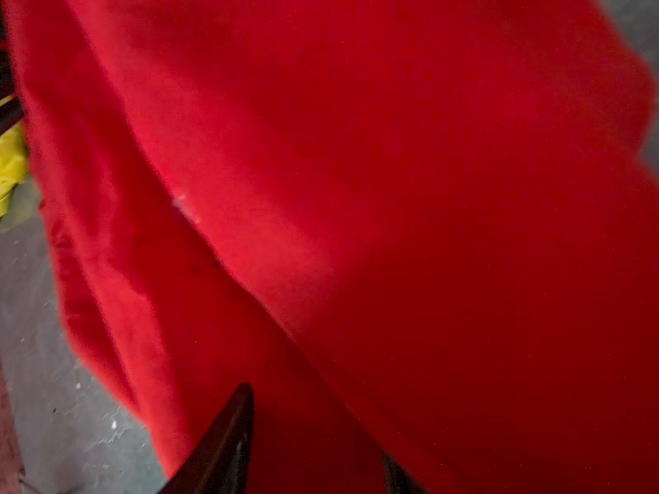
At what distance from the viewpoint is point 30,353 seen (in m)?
0.368

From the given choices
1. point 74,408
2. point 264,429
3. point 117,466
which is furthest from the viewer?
point 74,408

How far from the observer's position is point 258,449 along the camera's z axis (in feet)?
0.298

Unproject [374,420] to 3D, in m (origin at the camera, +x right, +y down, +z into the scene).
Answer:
(0.012, 0.046, 0.080)

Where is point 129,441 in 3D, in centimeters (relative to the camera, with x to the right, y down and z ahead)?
(-19.0, 17.3, 25.4)

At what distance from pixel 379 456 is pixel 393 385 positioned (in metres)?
0.026

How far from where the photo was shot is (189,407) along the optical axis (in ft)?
0.318

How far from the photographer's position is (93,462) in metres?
0.303

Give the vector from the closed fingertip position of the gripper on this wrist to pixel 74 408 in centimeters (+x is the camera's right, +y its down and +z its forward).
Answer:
(-29.5, 13.0, 21.7)

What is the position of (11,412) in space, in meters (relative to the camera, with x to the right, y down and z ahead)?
(-0.556, 0.271, 0.455)

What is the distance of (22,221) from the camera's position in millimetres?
327

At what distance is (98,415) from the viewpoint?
28.1 centimetres

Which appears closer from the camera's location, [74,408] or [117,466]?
[117,466]

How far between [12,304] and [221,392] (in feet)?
1.718

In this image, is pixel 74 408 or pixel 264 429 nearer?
pixel 264 429

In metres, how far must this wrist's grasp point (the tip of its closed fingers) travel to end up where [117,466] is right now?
0.320

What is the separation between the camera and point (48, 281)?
307 mm

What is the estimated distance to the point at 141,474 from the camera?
0.251 metres

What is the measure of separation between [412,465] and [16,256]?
0.531 metres

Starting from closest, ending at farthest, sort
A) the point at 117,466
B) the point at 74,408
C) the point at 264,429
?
the point at 264,429
the point at 117,466
the point at 74,408

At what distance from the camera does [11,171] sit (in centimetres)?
28.8

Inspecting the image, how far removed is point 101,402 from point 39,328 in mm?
164

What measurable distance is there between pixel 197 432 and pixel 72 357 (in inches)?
12.79

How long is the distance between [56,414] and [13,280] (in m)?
0.189
